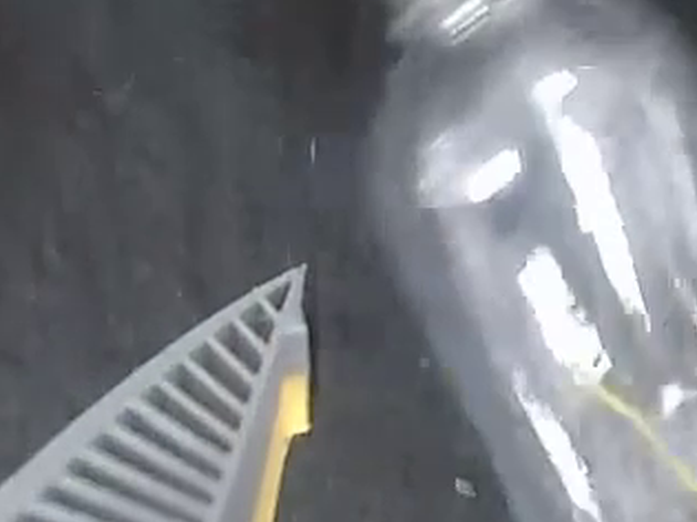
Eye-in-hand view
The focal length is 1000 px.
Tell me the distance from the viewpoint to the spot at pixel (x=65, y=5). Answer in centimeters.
13.8 centimeters.

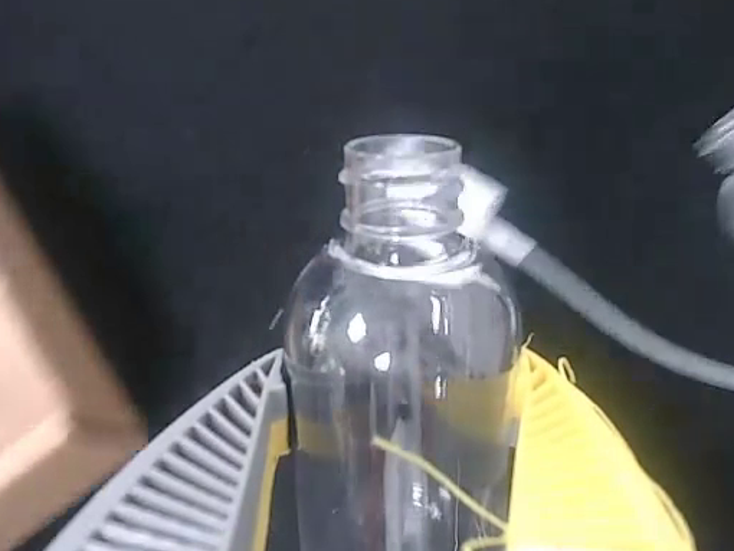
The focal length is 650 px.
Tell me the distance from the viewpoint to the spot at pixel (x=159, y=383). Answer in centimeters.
22.1 centimeters.

